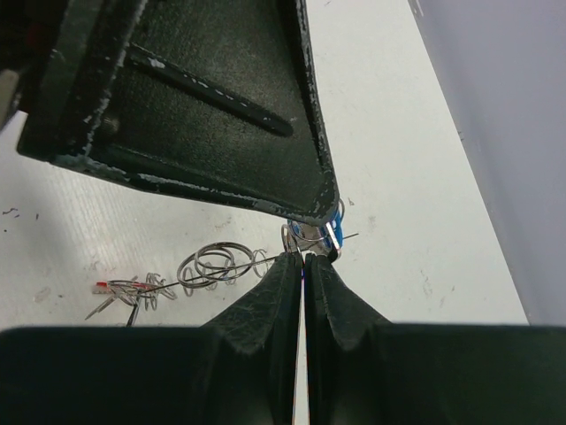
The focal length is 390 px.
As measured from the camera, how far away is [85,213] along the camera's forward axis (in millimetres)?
304

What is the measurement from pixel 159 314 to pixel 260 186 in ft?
0.81

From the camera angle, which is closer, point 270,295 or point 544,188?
point 270,295

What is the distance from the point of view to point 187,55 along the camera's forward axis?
0.08 m

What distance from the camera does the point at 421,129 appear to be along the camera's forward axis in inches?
22.02

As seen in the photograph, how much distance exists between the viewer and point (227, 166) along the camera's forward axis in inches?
3.83

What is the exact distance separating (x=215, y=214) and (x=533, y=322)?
591 millimetres

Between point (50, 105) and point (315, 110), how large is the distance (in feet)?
0.20

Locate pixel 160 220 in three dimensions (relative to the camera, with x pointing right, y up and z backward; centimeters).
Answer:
(-10.3, -0.6, -33.3)

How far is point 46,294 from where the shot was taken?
281mm

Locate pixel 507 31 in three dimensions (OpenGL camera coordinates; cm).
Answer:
(33.7, 27.2, -54.8)

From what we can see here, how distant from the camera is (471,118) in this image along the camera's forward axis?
2.067ft

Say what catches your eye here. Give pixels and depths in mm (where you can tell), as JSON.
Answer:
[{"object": "blue key", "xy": [328, 233]}, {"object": "keyring", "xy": [220, 266]}, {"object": "red-tagged key", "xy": [102, 286], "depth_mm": 300}]

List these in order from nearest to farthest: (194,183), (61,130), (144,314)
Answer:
(61,130), (194,183), (144,314)

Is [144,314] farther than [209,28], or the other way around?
[144,314]

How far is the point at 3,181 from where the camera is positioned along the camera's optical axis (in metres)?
0.28

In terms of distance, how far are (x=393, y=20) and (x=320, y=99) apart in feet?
0.78

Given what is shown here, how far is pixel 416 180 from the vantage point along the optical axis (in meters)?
0.53
